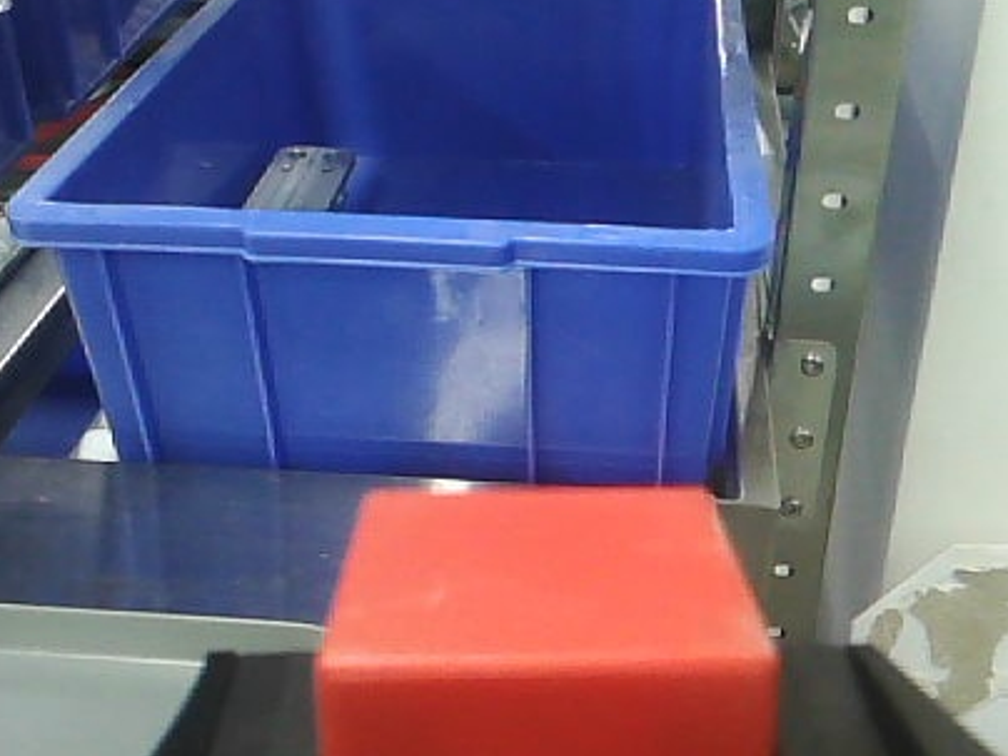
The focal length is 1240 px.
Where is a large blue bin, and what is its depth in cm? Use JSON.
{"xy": [515, 308], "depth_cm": 57.4}
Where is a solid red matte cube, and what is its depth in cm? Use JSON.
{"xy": [547, 664], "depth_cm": 8.4}
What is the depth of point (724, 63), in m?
0.73
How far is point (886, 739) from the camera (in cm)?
9.4
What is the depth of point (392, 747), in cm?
8.6
